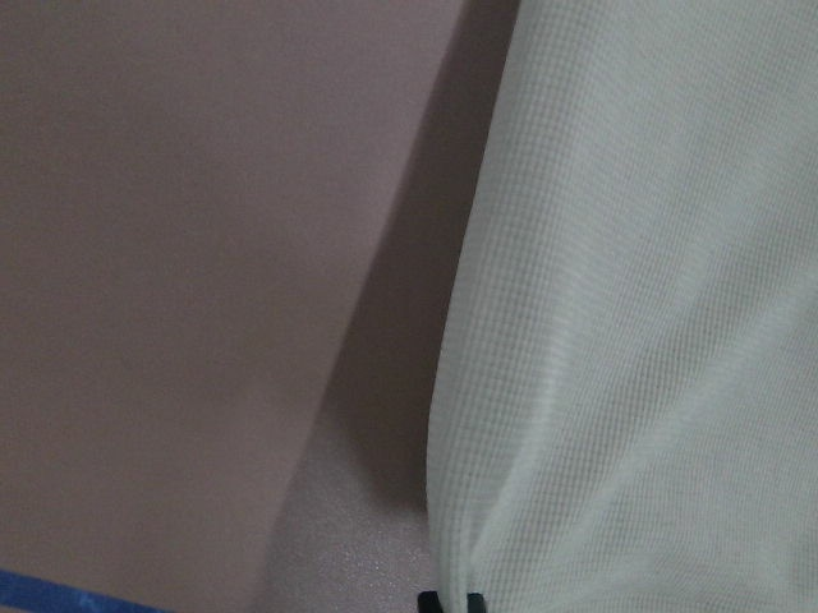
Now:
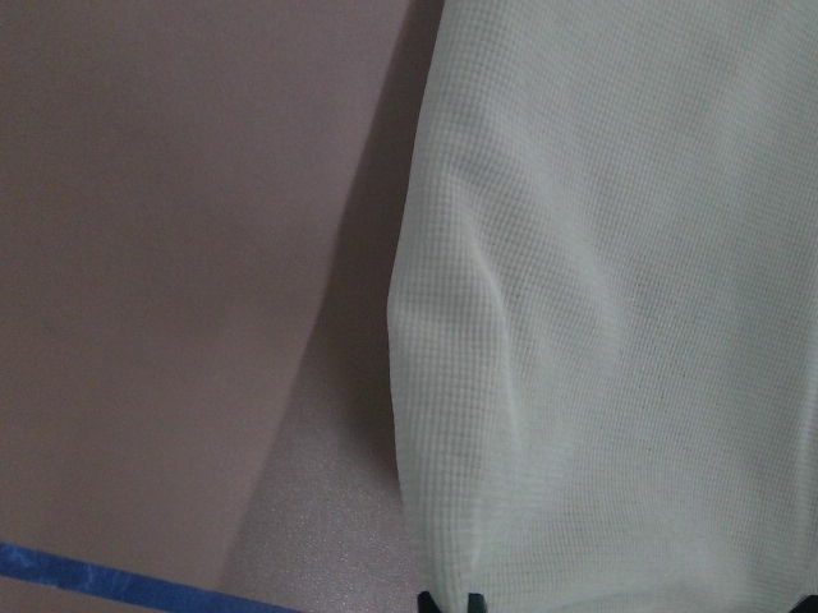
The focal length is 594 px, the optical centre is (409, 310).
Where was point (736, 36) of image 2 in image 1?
out of view
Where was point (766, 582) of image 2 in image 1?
out of view
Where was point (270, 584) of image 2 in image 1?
out of view
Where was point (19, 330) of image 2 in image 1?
[87, 357]
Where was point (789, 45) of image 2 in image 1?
out of view
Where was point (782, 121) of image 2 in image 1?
out of view
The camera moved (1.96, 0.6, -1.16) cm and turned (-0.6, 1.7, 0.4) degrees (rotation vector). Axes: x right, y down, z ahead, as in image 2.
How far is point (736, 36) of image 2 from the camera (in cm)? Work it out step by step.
In image 1: out of view, so can't triangulate
Depth: about 21.7 cm
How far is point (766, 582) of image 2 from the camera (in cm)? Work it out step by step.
In image 1: out of view, so can't triangulate
Depth: about 24.3 cm
